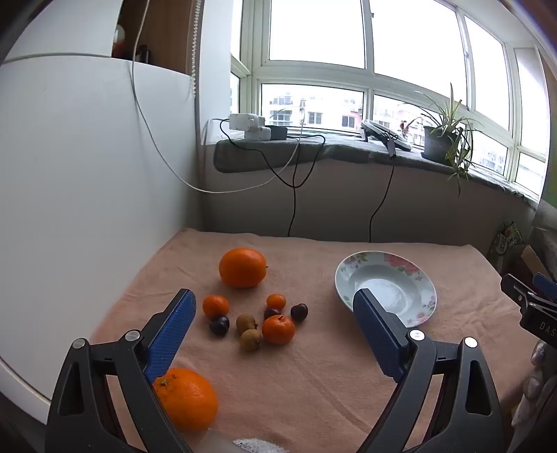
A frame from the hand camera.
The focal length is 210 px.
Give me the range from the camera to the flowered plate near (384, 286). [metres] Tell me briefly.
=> It's 0.327 m away.
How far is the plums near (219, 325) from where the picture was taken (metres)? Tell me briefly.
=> It's roughly 0.250 m from the lens.
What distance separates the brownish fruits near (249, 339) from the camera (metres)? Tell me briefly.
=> Its depth is about 0.231 m.
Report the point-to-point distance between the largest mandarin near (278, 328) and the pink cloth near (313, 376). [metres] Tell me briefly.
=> Around 0.074 m.
